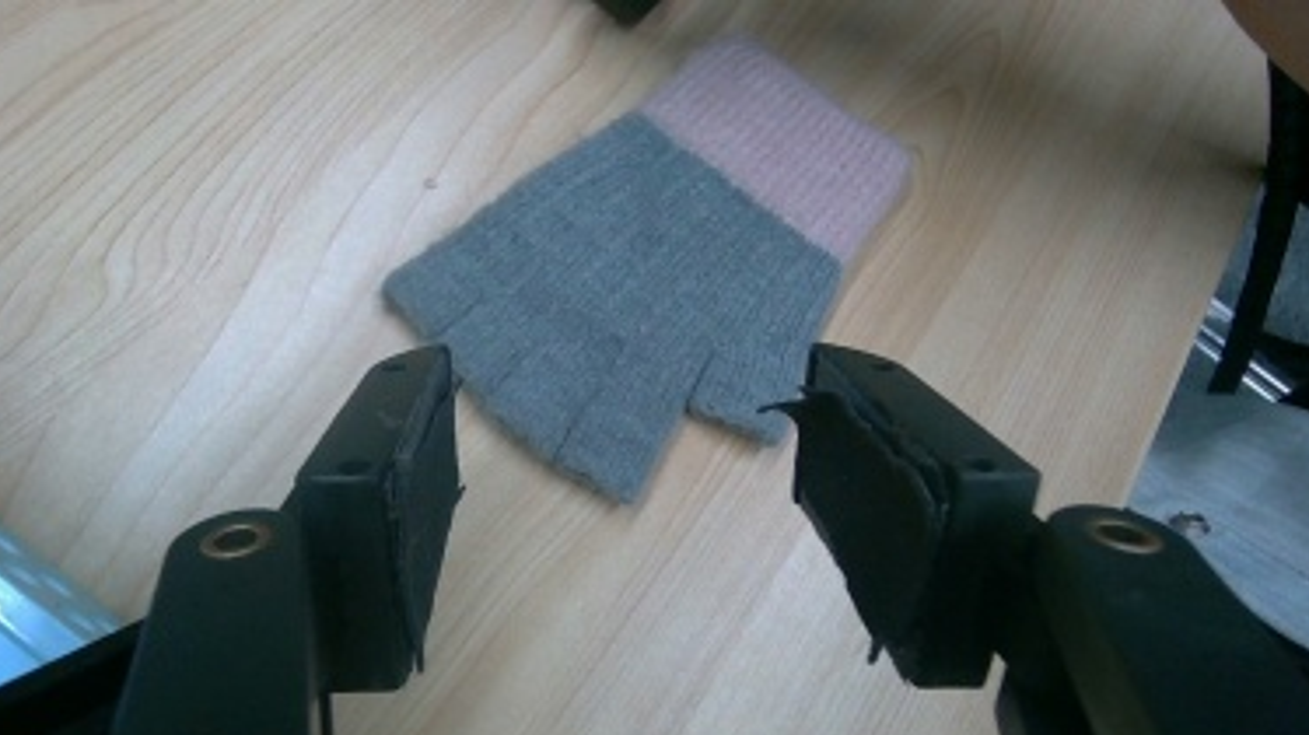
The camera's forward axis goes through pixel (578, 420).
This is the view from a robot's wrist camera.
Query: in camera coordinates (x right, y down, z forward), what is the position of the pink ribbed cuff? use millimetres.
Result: 57, -106, 262
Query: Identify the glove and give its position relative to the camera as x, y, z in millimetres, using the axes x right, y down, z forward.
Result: 14, -39, 231
